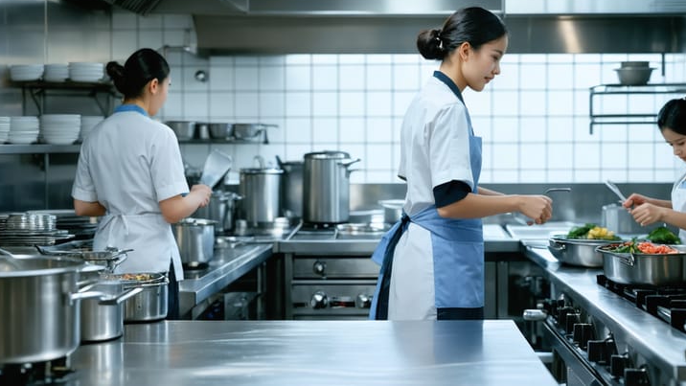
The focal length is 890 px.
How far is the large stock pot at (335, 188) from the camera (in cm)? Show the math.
Endpoints: (331, 151), (331, 225)
True size ≈ 37.2 cm
Size in the image = 225 - 151 = 74 px
Depth = focal length × true size / size in the image = 890 × 37.2 / 74 = 447.4 cm
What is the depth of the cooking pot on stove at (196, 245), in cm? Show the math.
Endpoints: (194, 217), (194, 268)
True size ≈ 19.0 cm
Size in the image = 268 - 217 = 51 px
Depth = focal length × true size / size in the image = 890 × 19.0 / 51 = 331.6 cm
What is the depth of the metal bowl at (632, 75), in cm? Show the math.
Endpoints: (615, 69), (653, 69)
True size ≈ 18.1 cm
Size in the image = 653 - 615 = 38 px
Depth = focal length × true size / size in the image = 890 × 18.1 / 38 = 423.9 cm
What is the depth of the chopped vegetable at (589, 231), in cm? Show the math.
Endpoints: (566, 236), (620, 238)
True size ≈ 20.4 cm
Size in the image = √((620 - 566)² + (238 - 236)²) = 54 px
Depth = focal length × true size / size in the image = 890 × 20.4 / 54 = 336.2 cm
